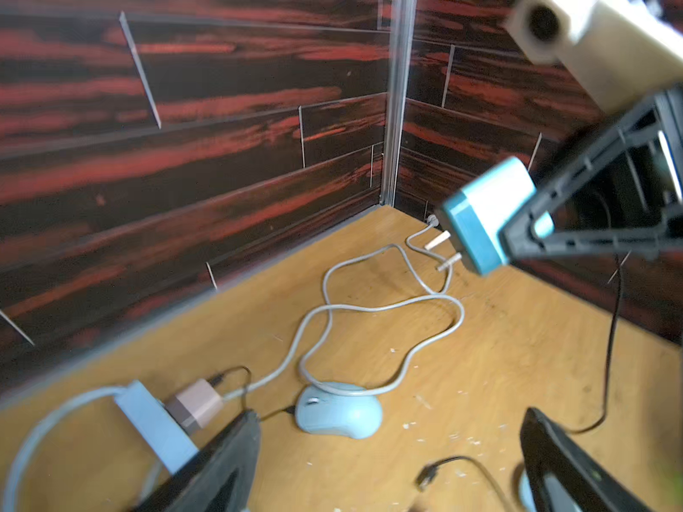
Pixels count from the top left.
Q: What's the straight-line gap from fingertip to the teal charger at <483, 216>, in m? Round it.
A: 0.09 m in a straight line.
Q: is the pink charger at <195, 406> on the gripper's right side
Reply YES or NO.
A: NO.
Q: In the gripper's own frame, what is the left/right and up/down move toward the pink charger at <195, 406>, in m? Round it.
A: Shift 0.22 m to the left and 0.20 m down.
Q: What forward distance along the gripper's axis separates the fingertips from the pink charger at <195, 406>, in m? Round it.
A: Around 0.16 m forward.
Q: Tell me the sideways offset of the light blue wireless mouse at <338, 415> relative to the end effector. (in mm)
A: Looks like 55 mm to the left.
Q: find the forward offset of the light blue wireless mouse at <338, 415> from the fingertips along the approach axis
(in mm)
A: That'd be 168 mm.
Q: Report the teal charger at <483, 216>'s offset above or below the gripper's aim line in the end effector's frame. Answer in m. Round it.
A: Shift 0.04 m up.
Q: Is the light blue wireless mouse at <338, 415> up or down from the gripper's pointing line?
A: The gripper should go down.
